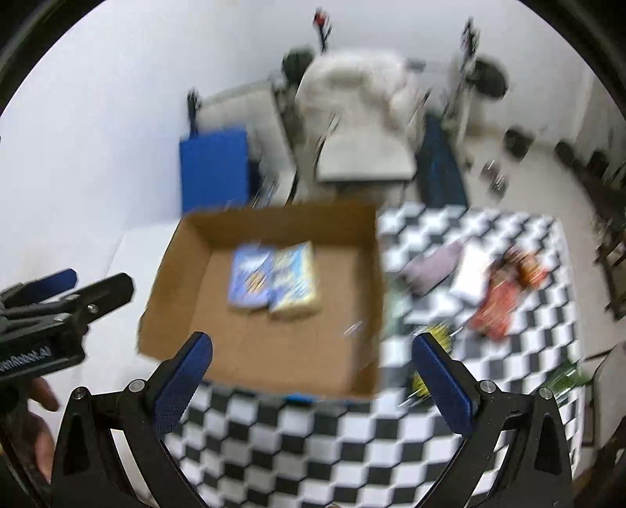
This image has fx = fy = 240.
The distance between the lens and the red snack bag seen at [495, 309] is 276 mm.
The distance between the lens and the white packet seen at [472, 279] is 329 mm.
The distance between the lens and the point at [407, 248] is 386 mm.
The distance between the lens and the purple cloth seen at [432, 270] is 324 mm.
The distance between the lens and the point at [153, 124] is 626 mm.
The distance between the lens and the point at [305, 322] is 353 mm.
